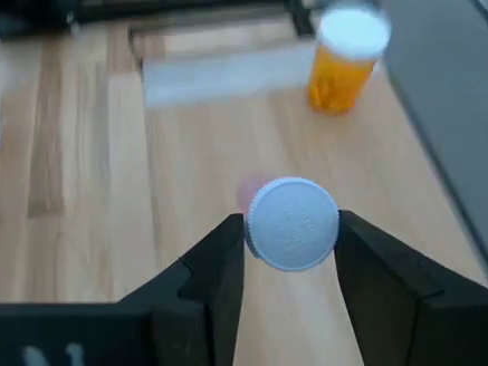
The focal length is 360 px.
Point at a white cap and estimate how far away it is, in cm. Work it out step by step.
Position in the image: (294, 214)
Edge pixels: (293, 177), (293, 270)
Size in pixels = 270 - 177 = 93 px
Physical size ~ 2.5 cm
Distance from the camera = focal length * physical size / size in pixels = 360 * 2.5 / 93 = 9.7 cm
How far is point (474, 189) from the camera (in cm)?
134.9
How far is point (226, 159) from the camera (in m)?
0.254
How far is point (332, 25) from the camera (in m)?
0.226
